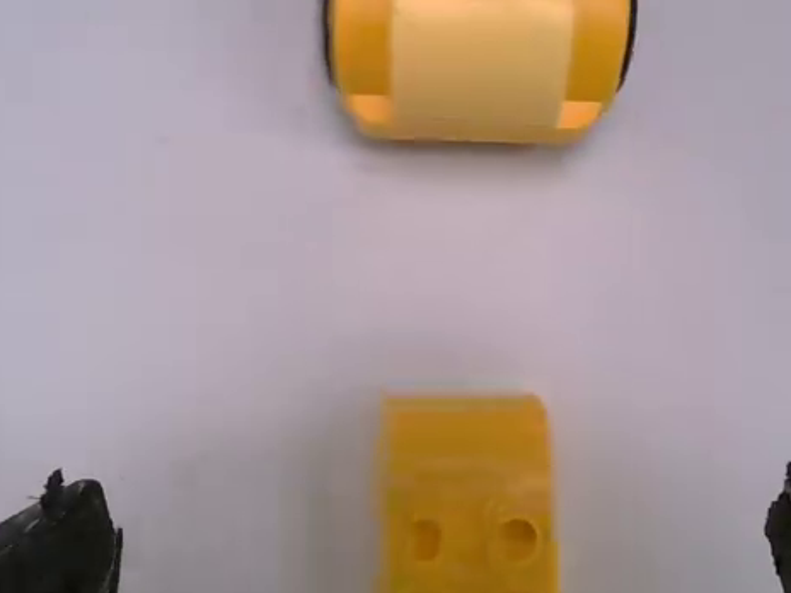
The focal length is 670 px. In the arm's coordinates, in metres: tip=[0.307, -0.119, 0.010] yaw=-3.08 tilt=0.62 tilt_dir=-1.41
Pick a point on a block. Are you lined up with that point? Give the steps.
Block: pixel (471, 542)
Where the gripper would land if lowered straight down: (441, 492)
Gap right in the image ~ 0.005 m
Gap up in the image ~ -0.008 m
Image right, in the arm's axes = (cos(yaw), sin(yaw)) = (cos(-3.08), sin(-3.08)) = (-0.998, -0.062)
Image up, in the arm's axes = (-sin(yaw), cos(yaw)) = (0.062, -0.998)
Move = gap right * image right + gap up * image up = 0.005 * (-0.998, -0.062) + (-0.008) * (0.062, -0.998) = (-0.005, 0.008) m
Goal = tip + move = (0.307, -0.119) + (-0.005, 0.008) = (0.302, -0.111) m
Distance to move = sqrt((-0.005)**2 + 0.008**2) = 0.009 m
Lined up (within 0.02 m)? 0.009 < 0.02, so yes
